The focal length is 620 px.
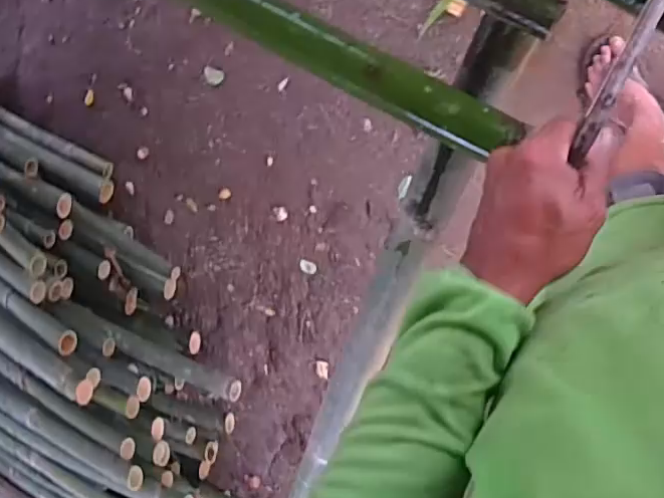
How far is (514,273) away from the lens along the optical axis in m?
0.340

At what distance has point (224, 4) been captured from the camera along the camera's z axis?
642 millimetres

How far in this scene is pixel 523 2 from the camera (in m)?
0.496

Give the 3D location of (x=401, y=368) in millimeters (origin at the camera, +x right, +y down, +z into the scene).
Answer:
(38, 70, 364)

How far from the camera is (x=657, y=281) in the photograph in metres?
0.295

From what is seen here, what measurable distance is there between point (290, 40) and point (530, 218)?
1.211ft

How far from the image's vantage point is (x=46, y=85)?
68.22 inches

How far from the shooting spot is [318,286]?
151.5 cm

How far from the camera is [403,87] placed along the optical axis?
1.869ft

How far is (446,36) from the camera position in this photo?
1.154 meters

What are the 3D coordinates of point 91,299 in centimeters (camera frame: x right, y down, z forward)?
(-66.7, 14.7, 158.5)

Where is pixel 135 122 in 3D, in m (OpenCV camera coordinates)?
(-0.552, -0.304, 1.596)

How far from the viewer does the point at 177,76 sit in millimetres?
1503

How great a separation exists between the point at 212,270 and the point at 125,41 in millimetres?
629
